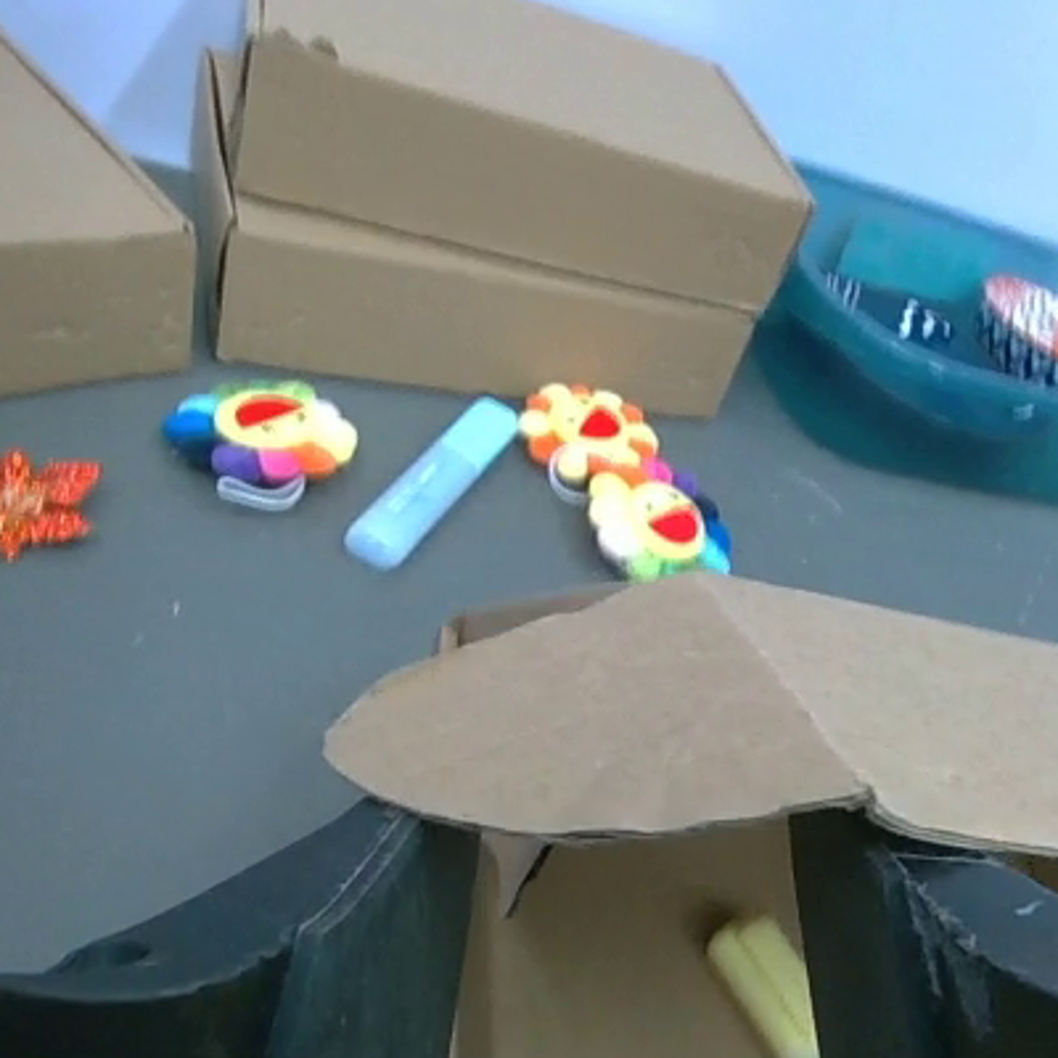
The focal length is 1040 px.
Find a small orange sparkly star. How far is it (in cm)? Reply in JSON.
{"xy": [33, 509], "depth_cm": 34.9}
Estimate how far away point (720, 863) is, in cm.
35.8
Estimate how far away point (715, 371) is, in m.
0.55
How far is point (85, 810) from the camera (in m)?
0.29
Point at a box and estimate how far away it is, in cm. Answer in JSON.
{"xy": [490, 122], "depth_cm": 43.4}
